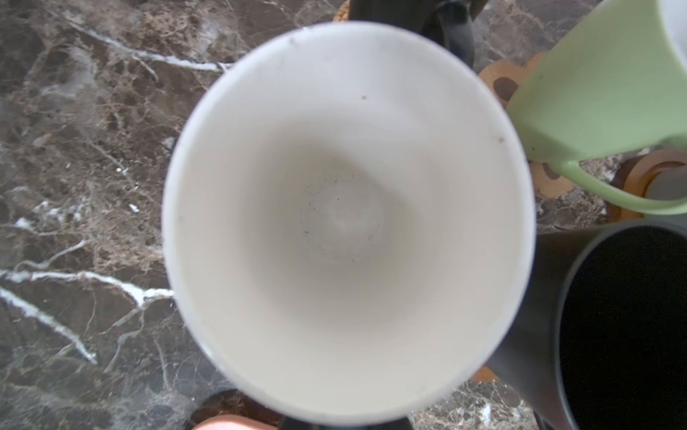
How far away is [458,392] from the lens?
18.9 cm

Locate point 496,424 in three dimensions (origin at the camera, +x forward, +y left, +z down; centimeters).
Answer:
(19.0, -11.6, 14.9)

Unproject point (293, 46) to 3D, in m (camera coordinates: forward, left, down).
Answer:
(0.055, 0.011, -0.034)

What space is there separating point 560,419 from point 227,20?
0.290 meters

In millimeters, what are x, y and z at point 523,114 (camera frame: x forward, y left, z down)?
(183, -131, -68)

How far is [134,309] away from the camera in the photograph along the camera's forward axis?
171 millimetres

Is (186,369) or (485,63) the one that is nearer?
(186,369)

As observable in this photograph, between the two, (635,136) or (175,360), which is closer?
(635,136)

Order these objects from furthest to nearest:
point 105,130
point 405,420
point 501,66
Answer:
1. point 501,66
2. point 105,130
3. point 405,420

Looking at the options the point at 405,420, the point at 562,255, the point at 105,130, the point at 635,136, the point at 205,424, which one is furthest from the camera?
the point at 105,130

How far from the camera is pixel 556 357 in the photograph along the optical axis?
0.083 metres

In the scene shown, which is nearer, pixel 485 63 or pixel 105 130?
pixel 105 130

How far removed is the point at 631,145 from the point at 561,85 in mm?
48

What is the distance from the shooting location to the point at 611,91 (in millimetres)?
126

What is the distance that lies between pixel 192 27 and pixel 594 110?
10.79 inches

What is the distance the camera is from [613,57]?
12.1 centimetres

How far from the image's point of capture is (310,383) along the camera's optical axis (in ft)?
0.206

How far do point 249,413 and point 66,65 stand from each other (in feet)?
0.881

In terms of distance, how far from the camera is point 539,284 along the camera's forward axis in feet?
0.310

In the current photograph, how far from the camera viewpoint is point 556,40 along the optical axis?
0.756ft

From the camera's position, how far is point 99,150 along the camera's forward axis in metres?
0.179

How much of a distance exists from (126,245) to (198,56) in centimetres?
14.1

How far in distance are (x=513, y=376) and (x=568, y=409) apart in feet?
0.082
